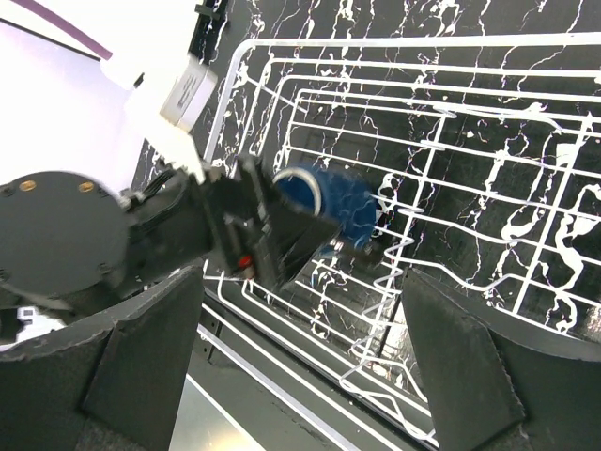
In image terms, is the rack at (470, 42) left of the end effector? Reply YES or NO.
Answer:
NO
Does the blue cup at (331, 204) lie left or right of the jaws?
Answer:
Right
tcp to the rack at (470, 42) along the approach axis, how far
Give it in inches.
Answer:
7.1 in
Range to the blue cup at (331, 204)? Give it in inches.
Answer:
12.5 in
